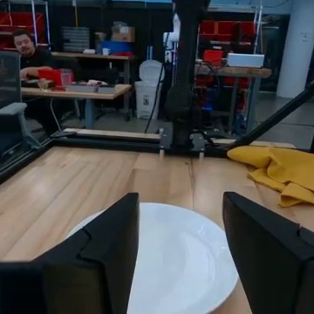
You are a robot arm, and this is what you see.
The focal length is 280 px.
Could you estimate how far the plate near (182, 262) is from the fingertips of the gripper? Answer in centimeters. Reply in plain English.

Around 29.7 cm to the plate near (182, 262).

